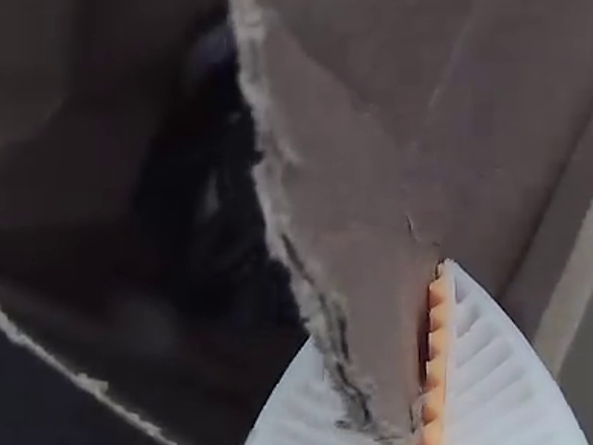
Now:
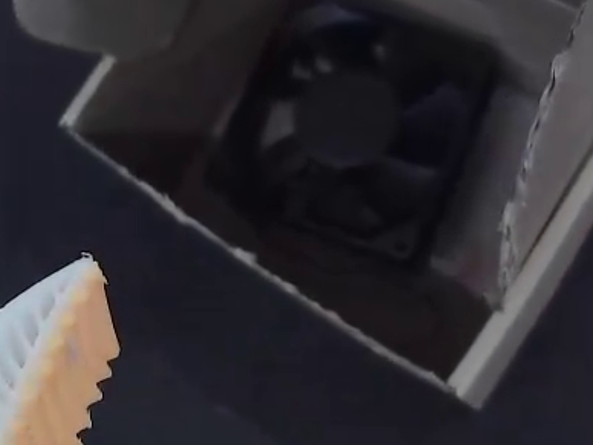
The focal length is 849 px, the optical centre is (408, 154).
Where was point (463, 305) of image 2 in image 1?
hidden
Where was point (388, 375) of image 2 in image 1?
out of view
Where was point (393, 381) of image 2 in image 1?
out of view
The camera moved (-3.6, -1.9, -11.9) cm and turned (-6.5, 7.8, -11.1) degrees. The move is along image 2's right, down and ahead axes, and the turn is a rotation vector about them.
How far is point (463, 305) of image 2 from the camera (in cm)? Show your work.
Match in image 1: hidden, so can't triangulate
Estimated depth ≈ 33.7 cm
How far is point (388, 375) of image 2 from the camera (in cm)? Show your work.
Match in image 1: out of view, so can't triangulate
Estimated depth ≈ 33.4 cm
